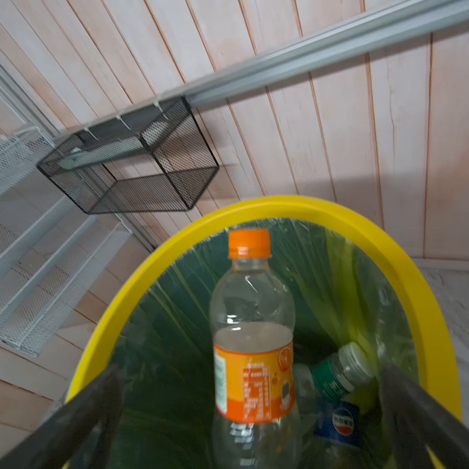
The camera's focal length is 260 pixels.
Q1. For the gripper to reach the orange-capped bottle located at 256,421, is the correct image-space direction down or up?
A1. down

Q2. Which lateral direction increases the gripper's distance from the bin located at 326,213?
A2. left

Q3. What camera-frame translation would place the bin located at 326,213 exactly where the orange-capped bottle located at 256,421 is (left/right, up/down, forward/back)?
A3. left: 6.3 centimeters, down: 12.3 centimeters and back: 6.7 centimeters

